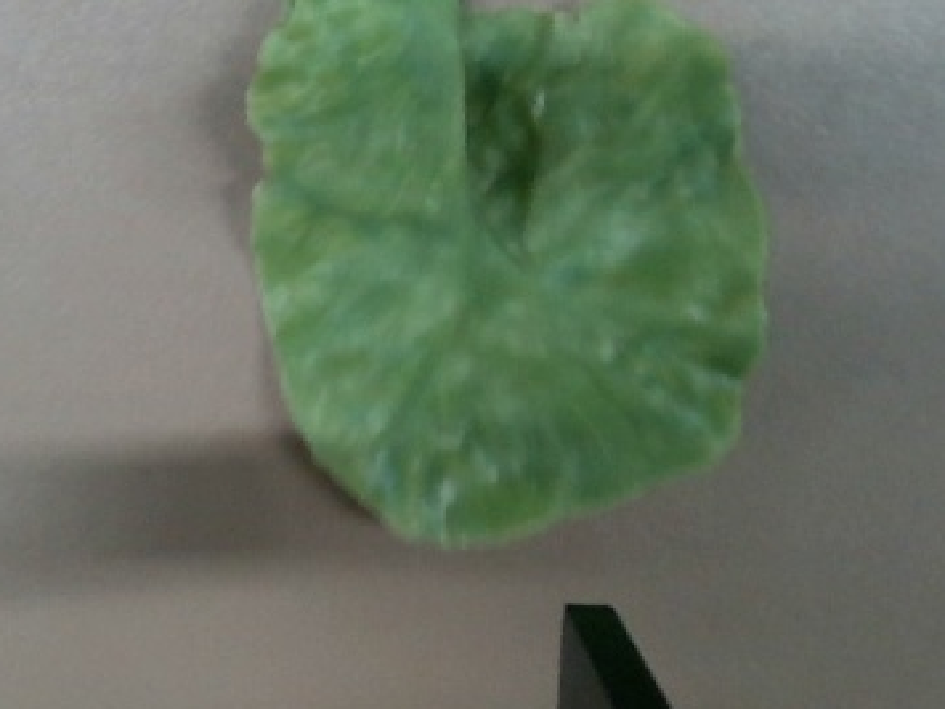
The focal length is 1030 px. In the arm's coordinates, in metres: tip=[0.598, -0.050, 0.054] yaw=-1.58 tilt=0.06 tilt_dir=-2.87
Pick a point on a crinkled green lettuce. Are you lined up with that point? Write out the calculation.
Crinkled green lettuce: pixel (508, 219)
Spot straight below the gripper: (272, 502)
Error right in the picture ≈ 0.050 m
Error up in the picture ≈ 0.062 m
Picture right, in the arm's axes = (cos(yaw), sin(yaw)) = (cos(-1.58), sin(-1.58)) = (-0.009, -1.000)
Picture up, in the arm's axes = (-sin(yaw), cos(yaw)) = (1.000, -0.009)
Move = error right * picture right + error up * picture up = 0.050 * (-0.009, -1.000) + 0.062 * (1.000, -0.009) = (0.062, -0.051) m
Goal = tip + move = (0.598, -0.050) + (0.062, -0.051) = (0.660, -0.101) m
Length of the move = sqrt(0.062^2 + (-0.051)^2) = 0.080 m
Lined up (within 0.02 m)? 0.080 >= 0.02, so no
